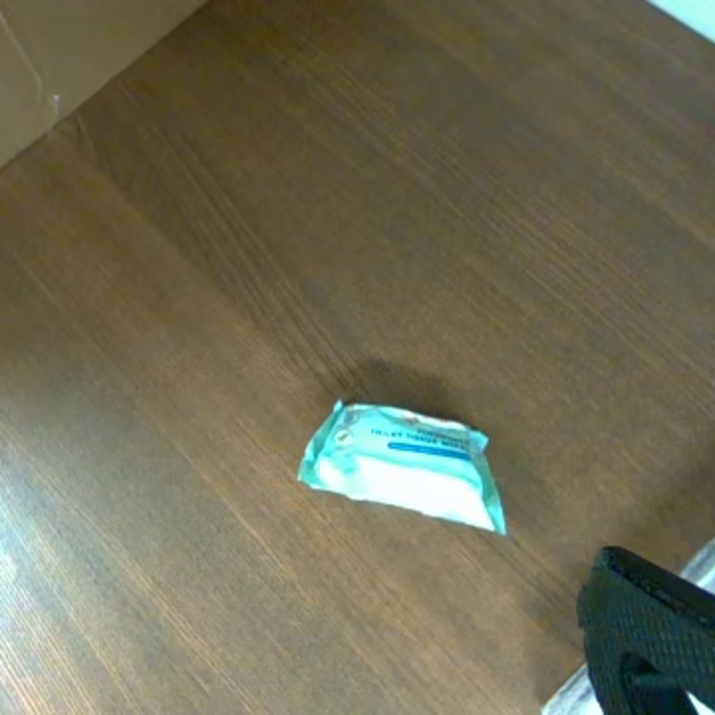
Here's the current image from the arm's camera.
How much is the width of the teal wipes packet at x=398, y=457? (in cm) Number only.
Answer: 5.9
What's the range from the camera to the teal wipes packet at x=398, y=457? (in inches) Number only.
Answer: 15.3
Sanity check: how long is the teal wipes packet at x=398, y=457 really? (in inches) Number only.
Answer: 4.4
